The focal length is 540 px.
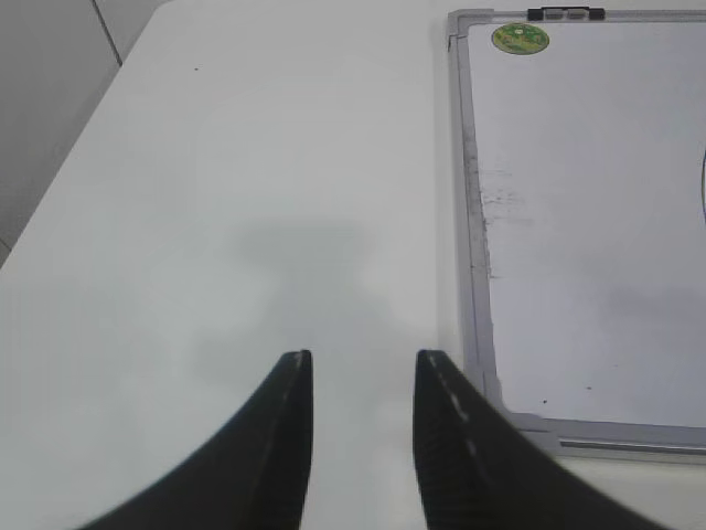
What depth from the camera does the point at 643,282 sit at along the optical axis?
356mm

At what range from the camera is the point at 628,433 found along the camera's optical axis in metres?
0.295

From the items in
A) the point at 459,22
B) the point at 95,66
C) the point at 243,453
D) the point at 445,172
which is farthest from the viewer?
the point at 95,66

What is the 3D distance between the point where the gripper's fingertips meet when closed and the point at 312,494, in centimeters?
20.0

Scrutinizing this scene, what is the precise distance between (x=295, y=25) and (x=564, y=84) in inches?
11.52

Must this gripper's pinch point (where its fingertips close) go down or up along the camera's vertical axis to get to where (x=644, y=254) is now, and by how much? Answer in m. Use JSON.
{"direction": "up", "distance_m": 0.030}

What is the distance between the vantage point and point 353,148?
46.9 centimetres

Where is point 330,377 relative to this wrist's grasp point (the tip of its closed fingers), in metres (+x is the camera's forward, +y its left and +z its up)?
(0.215, 0.017, -0.045)

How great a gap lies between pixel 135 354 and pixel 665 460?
31.7 centimetres

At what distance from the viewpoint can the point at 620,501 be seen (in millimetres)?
282

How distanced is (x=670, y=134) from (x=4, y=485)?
523mm

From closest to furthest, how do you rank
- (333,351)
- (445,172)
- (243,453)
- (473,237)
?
(243,453) < (333,351) < (473,237) < (445,172)

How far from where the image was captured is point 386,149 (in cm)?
46.6

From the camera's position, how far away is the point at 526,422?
30.2 cm

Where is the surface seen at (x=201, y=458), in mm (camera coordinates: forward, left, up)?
(76, 21, -30)

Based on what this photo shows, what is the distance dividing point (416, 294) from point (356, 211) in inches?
3.53

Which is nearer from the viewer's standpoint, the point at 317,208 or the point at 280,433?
the point at 280,433

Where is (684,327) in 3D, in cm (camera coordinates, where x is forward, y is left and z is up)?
(33.4, -20.2, -4.9)

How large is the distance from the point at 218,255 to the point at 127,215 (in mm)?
92

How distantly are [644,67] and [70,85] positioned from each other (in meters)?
0.607

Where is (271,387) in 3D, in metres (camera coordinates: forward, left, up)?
(0.097, 0.015, -0.025)

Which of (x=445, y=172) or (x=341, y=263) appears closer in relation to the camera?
(x=341, y=263)

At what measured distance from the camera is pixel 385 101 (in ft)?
1.667

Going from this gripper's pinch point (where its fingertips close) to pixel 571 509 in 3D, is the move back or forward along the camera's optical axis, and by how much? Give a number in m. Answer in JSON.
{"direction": "back", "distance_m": 0.056}

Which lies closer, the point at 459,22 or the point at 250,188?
the point at 250,188

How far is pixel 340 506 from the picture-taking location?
288mm

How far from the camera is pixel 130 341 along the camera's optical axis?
14.20 inches
